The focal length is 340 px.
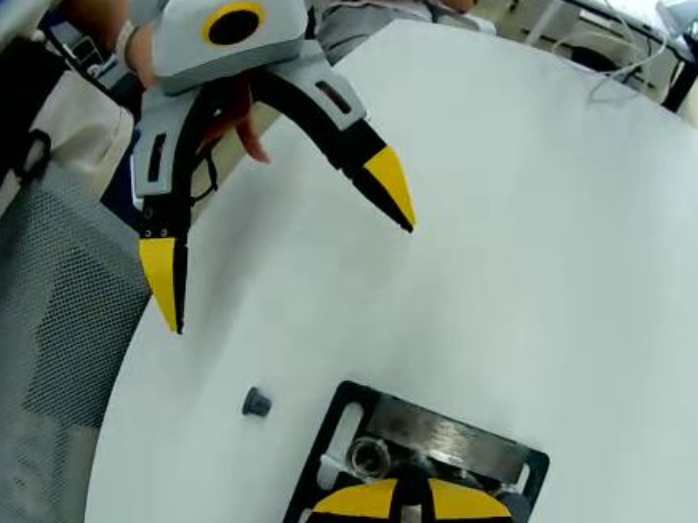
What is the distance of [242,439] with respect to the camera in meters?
0.189

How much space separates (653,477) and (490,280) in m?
0.192

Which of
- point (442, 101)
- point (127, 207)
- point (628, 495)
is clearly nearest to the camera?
point (628, 495)

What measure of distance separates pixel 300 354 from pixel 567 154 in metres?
0.292

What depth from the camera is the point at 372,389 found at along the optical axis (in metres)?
0.188

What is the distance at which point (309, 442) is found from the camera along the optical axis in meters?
0.182

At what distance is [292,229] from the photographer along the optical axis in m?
0.258

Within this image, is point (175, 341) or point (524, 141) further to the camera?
point (524, 141)

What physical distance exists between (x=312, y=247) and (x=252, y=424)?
13.0 cm

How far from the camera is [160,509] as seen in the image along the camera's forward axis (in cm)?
17.1

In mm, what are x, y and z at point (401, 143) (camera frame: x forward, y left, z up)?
(288, -43, 107)

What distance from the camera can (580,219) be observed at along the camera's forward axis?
227mm

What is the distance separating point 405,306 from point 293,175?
0.501ft

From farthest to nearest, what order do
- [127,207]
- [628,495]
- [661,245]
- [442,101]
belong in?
[442,101] → [127,207] → [661,245] → [628,495]

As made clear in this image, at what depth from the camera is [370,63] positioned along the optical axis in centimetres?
37.0

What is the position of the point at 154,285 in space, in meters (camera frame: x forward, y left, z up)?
(0.151, 0.098, -0.008)

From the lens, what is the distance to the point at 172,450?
19.1 cm

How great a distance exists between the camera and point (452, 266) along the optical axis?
0.731 feet

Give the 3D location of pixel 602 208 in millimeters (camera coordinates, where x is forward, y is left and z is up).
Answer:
(230, -212, 56)

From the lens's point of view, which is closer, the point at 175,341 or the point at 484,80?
the point at 175,341

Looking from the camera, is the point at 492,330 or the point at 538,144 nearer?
the point at 492,330

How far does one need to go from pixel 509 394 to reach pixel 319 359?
12.1cm

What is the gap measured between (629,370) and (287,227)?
27.4 cm
